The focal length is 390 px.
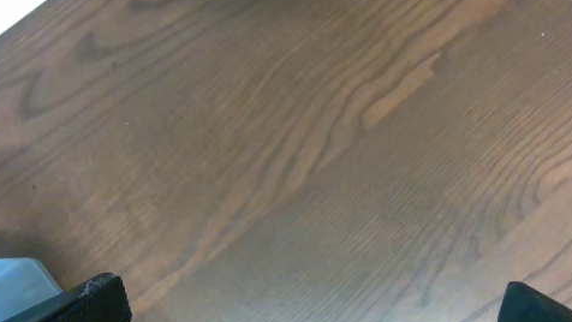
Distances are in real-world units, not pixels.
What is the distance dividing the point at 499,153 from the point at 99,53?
45.6 centimetres

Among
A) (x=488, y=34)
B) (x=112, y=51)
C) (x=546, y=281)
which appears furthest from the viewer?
(x=112, y=51)

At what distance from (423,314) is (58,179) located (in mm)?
417

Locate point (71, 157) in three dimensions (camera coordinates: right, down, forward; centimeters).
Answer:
(-23.5, -0.3, 44.0)

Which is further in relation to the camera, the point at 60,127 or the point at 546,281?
the point at 60,127

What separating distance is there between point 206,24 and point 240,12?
42 mm

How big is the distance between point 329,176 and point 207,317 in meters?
0.196

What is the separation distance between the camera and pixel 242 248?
413 millimetres

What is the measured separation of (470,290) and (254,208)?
24.1 cm

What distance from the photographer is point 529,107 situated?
0.408 metres

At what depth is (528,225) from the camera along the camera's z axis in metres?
0.393

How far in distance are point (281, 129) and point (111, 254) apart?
0.741 ft

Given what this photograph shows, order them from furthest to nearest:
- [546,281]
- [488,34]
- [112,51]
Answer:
[112,51] > [488,34] > [546,281]

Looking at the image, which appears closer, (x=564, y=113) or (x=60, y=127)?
(x=564, y=113)

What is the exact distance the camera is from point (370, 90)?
424 mm

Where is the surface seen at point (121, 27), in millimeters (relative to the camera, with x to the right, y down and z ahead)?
(-185, -152, 455)

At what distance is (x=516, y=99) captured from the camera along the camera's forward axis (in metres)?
0.410

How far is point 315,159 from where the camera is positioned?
0.419 m

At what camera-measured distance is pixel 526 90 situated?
1.346ft

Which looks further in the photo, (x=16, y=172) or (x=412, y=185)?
(x=16, y=172)

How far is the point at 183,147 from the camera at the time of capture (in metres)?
0.432

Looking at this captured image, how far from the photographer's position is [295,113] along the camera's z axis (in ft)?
1.400

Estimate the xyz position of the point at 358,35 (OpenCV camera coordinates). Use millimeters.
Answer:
(82, -140, 432)
